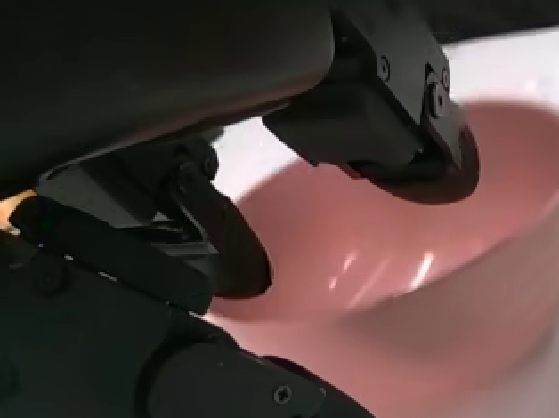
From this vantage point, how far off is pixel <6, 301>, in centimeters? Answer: ~8.9 centimeters
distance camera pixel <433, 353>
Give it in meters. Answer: ~0.163 meters
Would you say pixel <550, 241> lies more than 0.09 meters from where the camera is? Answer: yes
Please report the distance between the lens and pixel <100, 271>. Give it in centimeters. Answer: ~10.4 centimeters
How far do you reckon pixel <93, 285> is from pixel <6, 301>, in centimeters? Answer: ~1.1 centimeters
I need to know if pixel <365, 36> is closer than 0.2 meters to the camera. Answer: yes
